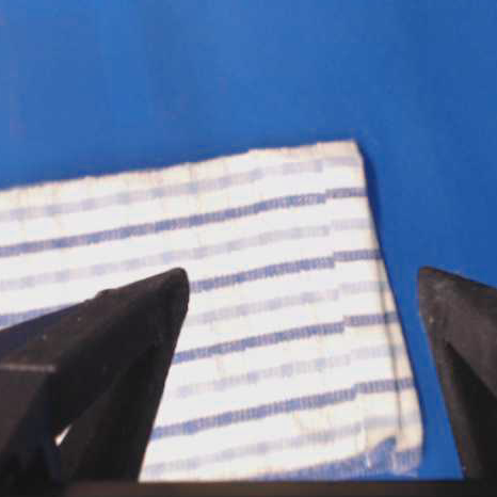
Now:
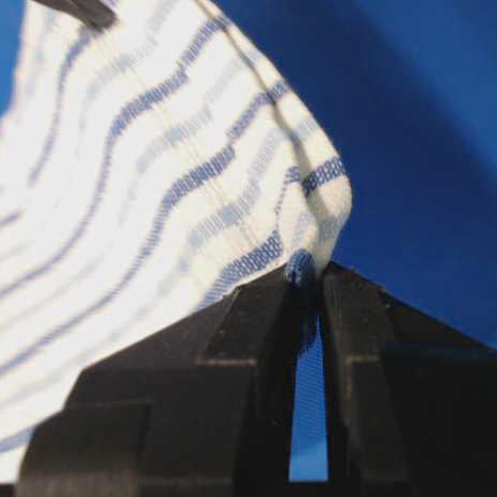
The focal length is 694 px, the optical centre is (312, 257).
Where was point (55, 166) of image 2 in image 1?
[144, 214]
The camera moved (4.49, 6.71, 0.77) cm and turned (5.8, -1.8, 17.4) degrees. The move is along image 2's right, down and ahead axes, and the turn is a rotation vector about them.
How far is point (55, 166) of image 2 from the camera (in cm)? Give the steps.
In image 1: (144, 214)
Lens distortion: small
With the camera's turn undone = (144, 214) rotated by (-5.8, 1.8, -17.4) degrees = (172, 332)
Disparity in y = 332 - 166 = 166 px
Pixels from centre = 332 - 257 = 75 px
Depth = (focal length * move down - pixels from centre * move ahead) / disparity = (694 * 6.71 - 75 * 0.77) / 166 = (4656.74 - 57.75) / 166 = 4598.99 / 166 = 27.7 cm
